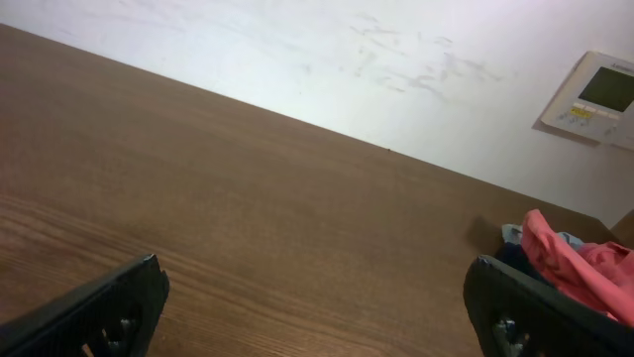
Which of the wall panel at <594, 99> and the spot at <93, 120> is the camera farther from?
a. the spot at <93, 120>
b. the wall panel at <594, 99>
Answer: b
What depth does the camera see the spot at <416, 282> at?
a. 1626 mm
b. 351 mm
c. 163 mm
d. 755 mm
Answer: b
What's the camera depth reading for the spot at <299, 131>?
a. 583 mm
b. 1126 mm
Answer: a
